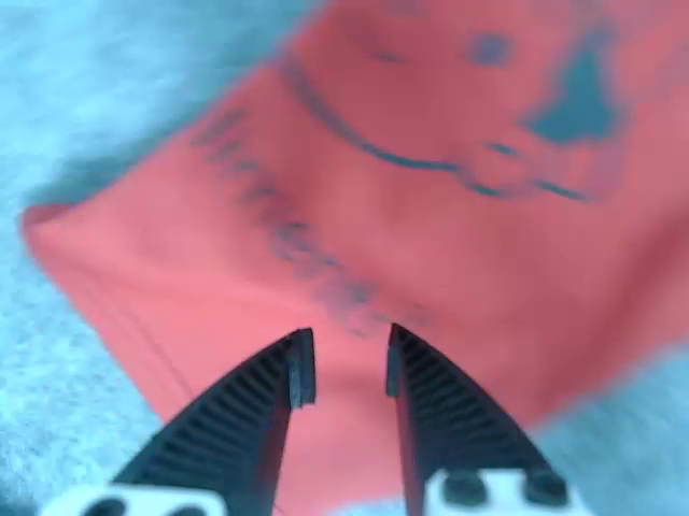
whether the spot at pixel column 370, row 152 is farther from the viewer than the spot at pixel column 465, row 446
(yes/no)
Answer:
Yes
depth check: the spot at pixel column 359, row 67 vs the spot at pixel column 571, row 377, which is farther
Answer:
The spot at pixel column 571, row 377
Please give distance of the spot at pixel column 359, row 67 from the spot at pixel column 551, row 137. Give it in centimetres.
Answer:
6.2 centimetres
